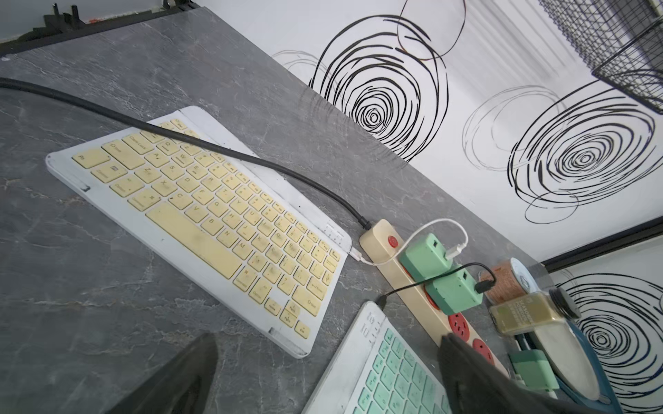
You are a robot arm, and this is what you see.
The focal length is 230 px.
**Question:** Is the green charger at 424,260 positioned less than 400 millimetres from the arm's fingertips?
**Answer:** yes

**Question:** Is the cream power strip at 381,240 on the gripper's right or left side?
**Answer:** right

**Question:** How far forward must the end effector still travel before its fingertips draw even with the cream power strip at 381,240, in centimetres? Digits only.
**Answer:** 18.5

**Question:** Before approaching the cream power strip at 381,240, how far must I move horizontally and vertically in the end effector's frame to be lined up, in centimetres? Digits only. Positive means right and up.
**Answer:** 6.6, -7.9

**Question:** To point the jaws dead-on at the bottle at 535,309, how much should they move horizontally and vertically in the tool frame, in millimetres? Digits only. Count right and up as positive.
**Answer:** 316, -200

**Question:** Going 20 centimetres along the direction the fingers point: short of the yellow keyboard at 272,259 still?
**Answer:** no

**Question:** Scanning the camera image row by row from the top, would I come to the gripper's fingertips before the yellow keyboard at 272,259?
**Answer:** no

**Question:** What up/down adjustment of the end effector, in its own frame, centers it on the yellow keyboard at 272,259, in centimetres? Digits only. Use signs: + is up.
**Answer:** -5.5

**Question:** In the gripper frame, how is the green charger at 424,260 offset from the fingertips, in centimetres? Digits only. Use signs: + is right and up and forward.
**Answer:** 11.2, -8.5, 15.4

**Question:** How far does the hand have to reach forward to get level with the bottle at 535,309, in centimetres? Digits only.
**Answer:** 18.8

